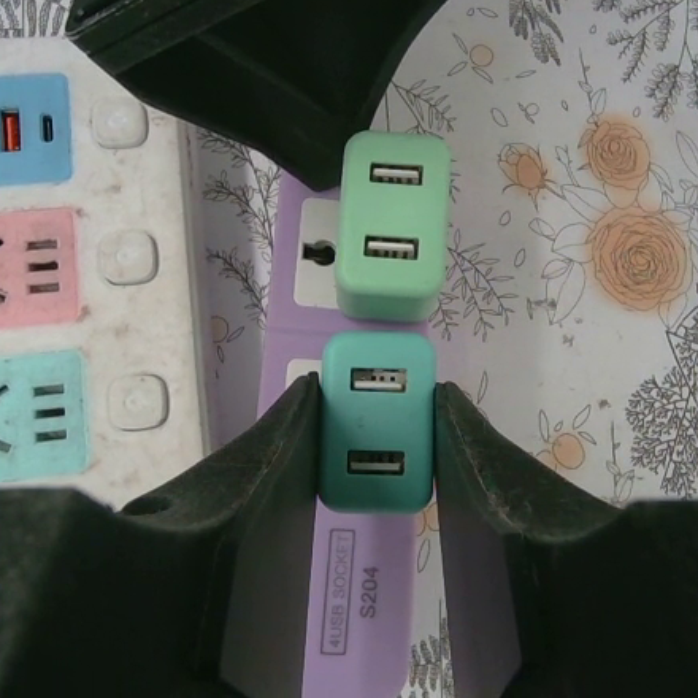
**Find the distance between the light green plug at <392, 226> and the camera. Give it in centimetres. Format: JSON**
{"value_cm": 14.4}

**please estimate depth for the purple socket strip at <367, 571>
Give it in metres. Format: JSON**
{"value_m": 0.176}

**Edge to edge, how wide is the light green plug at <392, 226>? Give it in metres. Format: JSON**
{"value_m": 0.025}

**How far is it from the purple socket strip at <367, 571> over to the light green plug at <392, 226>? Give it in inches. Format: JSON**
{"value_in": 3.9}

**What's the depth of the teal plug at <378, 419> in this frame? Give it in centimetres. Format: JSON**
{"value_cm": 13.7}

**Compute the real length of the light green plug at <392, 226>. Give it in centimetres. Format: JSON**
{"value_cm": 4.5}

